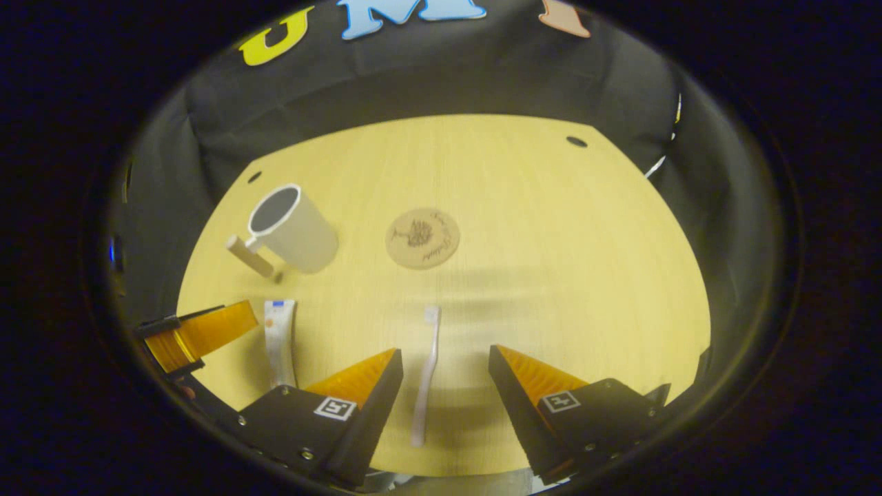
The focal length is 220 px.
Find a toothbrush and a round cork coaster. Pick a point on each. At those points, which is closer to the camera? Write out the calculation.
Toothbrush: pixel (433, 311), depth ≈ 23.1 cm
Round cork coaster: pixel (424, 231), depth ≈ 28.3 cm
Depths: 23.1 < 28.3
Answer: toothbrush
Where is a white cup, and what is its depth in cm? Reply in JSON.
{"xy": [289, 228], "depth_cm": 18.9}
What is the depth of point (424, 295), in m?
0.242
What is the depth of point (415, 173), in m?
0.364
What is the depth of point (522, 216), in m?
0.291
